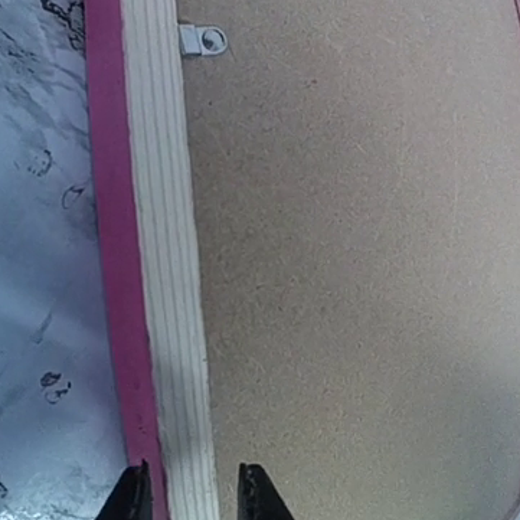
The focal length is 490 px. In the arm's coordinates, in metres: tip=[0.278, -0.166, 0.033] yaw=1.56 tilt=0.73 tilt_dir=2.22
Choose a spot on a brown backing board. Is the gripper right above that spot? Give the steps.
Brown backing board: pixel (372, 196)
Going straight down, the gripper lands at: (162, 464)
Offset right in the picture ~ 0.091 m
Offset up in the picture ~ 0.065 m
Picture right, in the arm's axes = (cos(yaw), sin(yaw)) = (cos(1.56), sin(1.56)) = (0.011, 1.000)
Picture up, in the arm's axes = (-sin(yaw), cos(yaw)) = (-1.000, 0.011)
Move = offset right * picture right + offset up * picture up = 0.091 * (0.011, 1.000) + 0.065 * (-1.000, 0.011) = (-0.064, 0.092) m
Target = tip + move = (0.278, -0.166) + (-0.064, 0.092) = (0.214, -0.074) m
Length of the move = sqrt((-0.064)**2 + 0.092**2) = 0.112 m
Lined up (within 0.02 m)? 0.112 >= 0.02, so no
